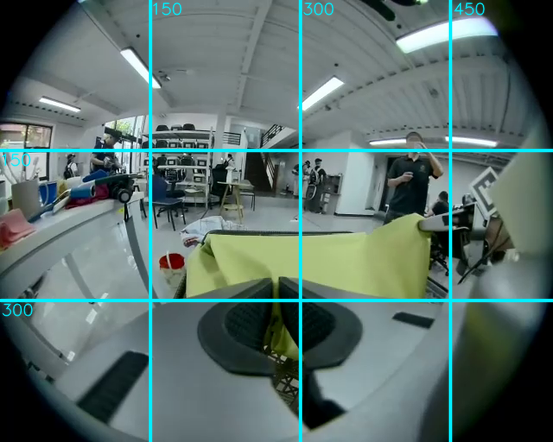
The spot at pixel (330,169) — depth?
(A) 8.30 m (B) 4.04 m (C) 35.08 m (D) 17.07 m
(B) 4.04 m
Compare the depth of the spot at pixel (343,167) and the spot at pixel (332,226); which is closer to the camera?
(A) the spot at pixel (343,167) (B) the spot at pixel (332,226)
(B) the spot at pixel (332,226)
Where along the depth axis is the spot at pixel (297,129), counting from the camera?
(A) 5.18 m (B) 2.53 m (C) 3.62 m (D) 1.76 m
(C) 3.62 m
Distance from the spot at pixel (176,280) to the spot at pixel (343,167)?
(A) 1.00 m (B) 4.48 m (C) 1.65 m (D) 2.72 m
(B) 4.48 m
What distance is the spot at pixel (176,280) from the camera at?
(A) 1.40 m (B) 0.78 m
(B) 0.78 m
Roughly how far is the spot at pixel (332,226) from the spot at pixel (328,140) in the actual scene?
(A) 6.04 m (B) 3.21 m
(B) 3.21 m
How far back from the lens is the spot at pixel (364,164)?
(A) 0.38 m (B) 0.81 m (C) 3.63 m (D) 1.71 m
(C) 3.63 m
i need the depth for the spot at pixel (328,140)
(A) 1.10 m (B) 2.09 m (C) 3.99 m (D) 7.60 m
(C) 3.99 m
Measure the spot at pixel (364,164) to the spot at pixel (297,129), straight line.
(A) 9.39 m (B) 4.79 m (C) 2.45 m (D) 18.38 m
(C) 2.45 m
